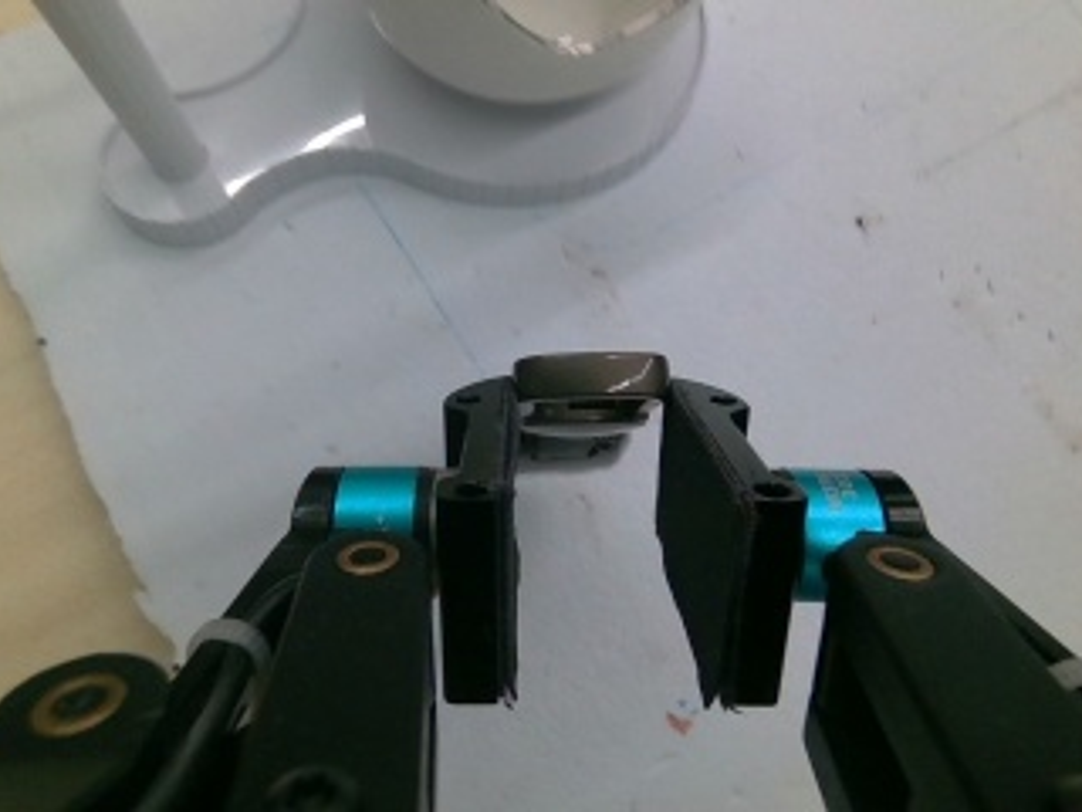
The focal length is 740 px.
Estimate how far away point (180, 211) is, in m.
0.27
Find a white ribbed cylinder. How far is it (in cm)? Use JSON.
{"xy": [106, 65], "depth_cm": 21.6}
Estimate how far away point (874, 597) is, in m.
0.07
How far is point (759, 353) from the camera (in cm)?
28.4
